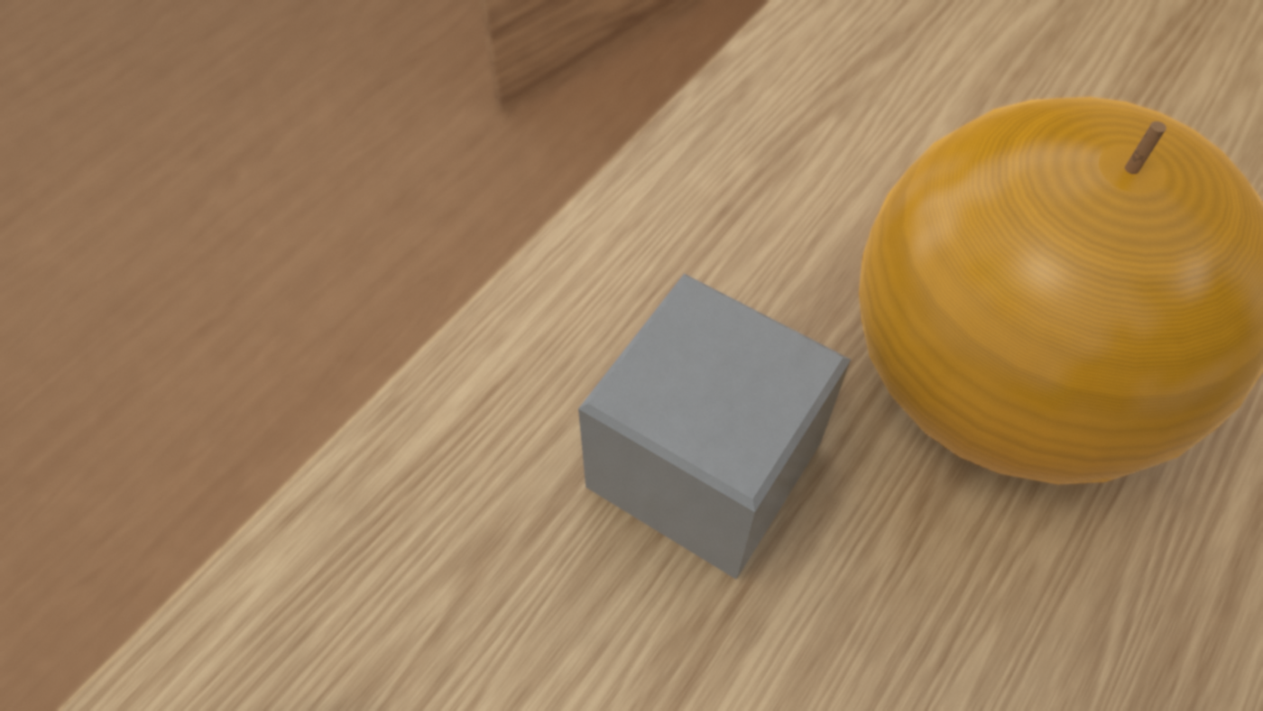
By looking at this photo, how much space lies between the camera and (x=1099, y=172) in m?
0.171

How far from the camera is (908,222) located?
0.615 ft

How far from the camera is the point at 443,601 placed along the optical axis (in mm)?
204

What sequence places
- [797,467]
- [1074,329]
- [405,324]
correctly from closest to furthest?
1. [1074,329]
2. [797,467]
3. [405,324]

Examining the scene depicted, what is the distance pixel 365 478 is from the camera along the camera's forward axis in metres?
0.219

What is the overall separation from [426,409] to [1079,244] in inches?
5.64

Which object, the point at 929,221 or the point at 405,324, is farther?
the point at 405,324

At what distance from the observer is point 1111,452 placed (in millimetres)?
177

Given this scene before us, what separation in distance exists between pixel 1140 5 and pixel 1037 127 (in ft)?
0.544

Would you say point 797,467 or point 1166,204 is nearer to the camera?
point 1166,204

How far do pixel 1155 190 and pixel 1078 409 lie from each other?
40 mm

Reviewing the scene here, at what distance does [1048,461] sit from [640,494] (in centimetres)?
7.9

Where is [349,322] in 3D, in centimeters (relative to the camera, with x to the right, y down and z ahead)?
(-32.4, -3.8, 111.8)

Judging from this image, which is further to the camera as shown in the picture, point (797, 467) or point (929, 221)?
point (797, 467)

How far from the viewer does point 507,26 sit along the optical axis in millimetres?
1195

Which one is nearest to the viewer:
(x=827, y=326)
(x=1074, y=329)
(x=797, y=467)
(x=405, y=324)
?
(x=1074, y=329)

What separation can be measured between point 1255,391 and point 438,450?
0.193 metres

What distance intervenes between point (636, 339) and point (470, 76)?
1224 mm

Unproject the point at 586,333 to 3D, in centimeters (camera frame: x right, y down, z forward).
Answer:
(-1.1, -0.5, 24.0)

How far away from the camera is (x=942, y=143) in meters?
0.197

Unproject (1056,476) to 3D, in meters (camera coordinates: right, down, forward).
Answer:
(0.083, 0.024, 0.189)

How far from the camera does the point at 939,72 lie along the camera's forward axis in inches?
11.41

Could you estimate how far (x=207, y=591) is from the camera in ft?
0.674
